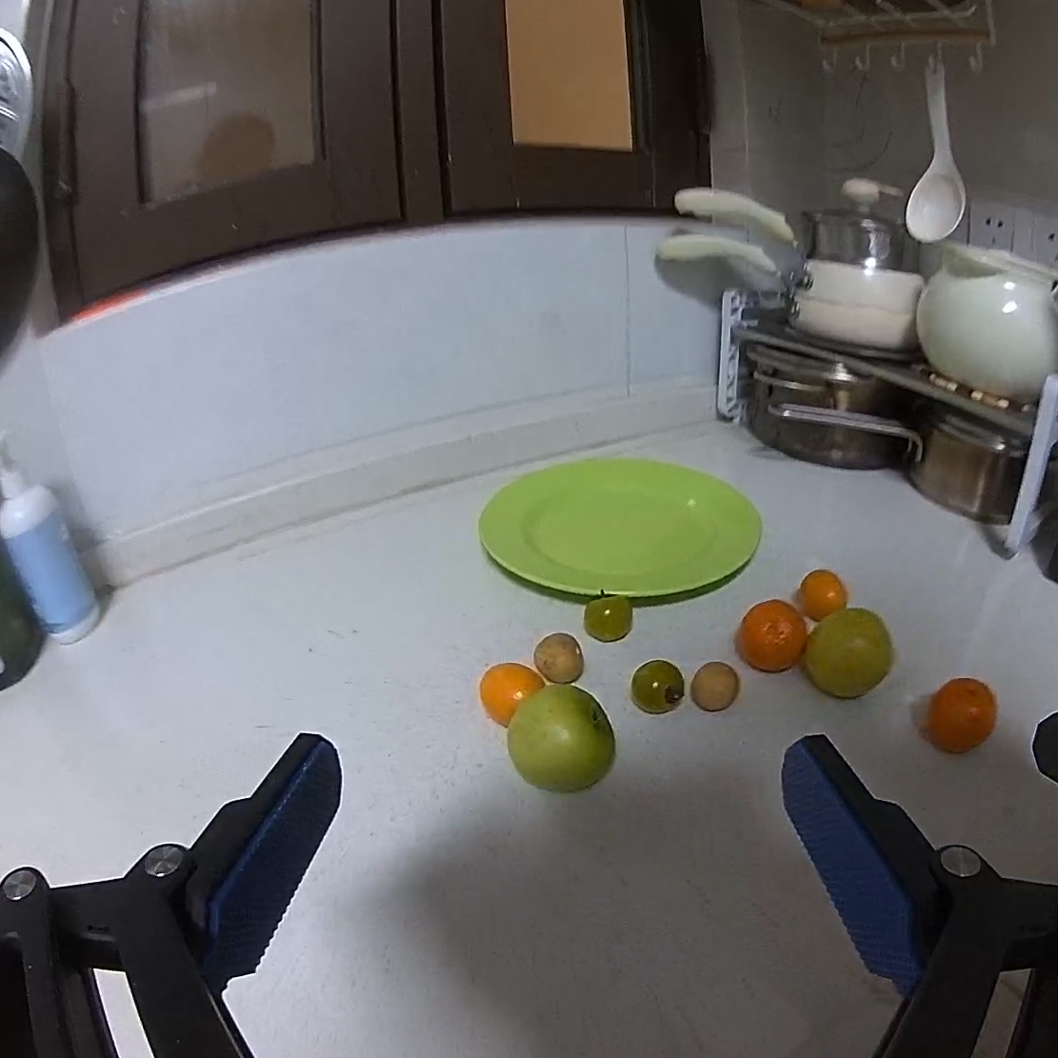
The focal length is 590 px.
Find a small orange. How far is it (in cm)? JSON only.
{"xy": [770, 638], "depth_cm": 31.5}
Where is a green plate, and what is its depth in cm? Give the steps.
Position in the image: (586, 527)
Edges: (479, 522), (761, 532)
Span in pixels = sqrt((761 - 479)**2 + (532 - 522)**2) = 282 px
Real span ~ 22.1 cm
Distance from the camera = focal length * real span / span in pixels = 590 * 22.1 / 282 = 46.2 cm
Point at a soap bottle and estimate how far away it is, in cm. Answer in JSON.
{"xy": [78, 616], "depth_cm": 37.2}
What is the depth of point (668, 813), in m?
0.26
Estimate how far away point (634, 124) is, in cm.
56.2
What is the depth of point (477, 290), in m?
0.51
